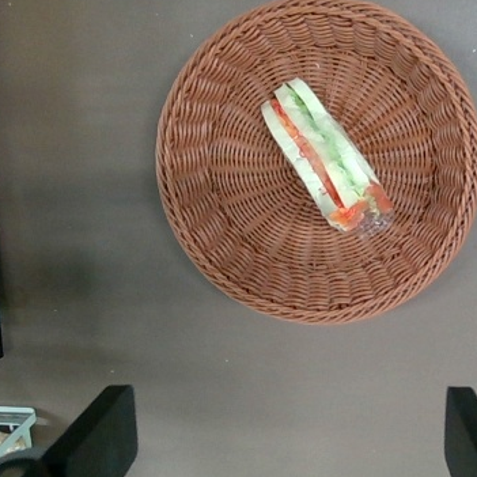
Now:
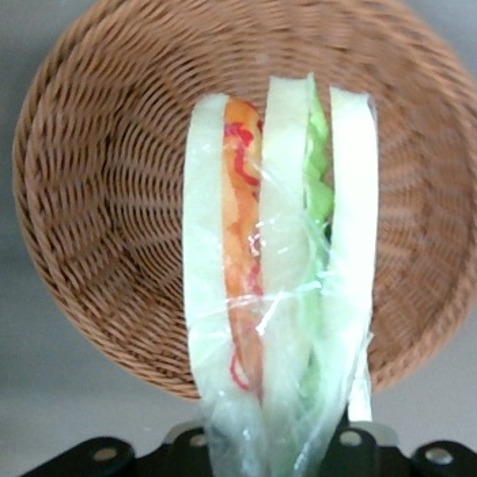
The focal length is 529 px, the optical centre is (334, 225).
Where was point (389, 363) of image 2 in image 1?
[410, 278]
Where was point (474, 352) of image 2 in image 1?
out of view
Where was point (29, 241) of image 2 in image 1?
[162, 189]
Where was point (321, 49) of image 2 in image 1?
[357, 58]
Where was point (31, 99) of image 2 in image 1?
[174, 91]
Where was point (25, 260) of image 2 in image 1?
[148, 218]
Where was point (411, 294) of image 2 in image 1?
[425, 231]
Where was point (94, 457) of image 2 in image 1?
on the gripper
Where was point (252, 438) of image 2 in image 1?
moved
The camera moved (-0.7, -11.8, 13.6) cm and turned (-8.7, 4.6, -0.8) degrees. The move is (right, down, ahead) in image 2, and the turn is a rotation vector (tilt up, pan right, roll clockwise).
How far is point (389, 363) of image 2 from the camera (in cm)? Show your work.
Match in image 1: (410, 278)
Lens distortion: small
Without the rotation = (410, 278) rotated by (8.7, -4.6, 0.8) degrees = (367, 198)
Shift in y = 198 − 363 = -165 px
Pixels from centre = 198 − 225 = -27 px
Depth = (focal length × move down − pixels from centre × move ahead) ÷ shift = (529 × (-11.8) − (-27) × 13.6) ÷ (-165) = (-6242.2 − (-367.2)) ÷ (-165) = -5875 ÷ (-165) = 35.6 cm
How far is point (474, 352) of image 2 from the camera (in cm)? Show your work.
Match in image 1: out of view, so can't triangulate
Estimated depth ≈ 42.2 cm
